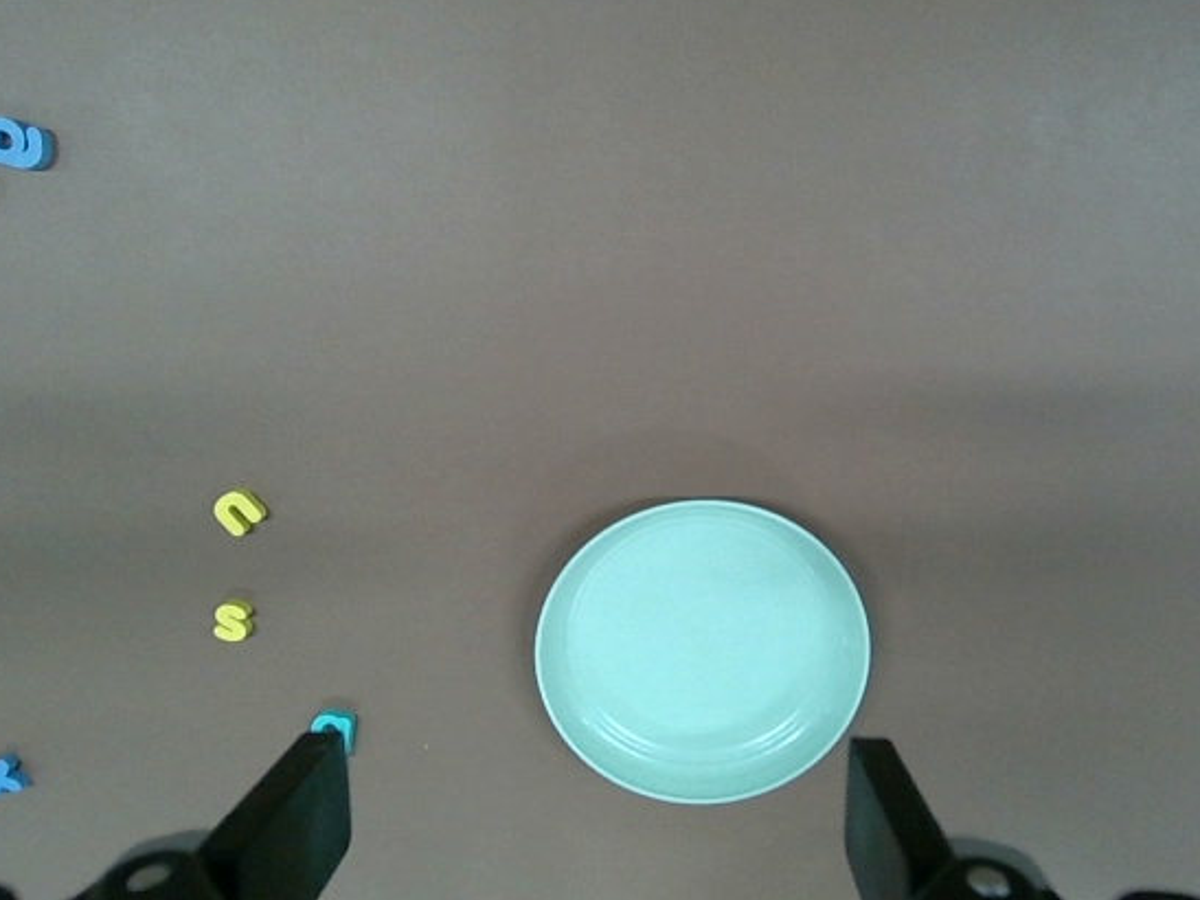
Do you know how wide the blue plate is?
0.197 metres
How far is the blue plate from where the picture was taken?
0.523 metres
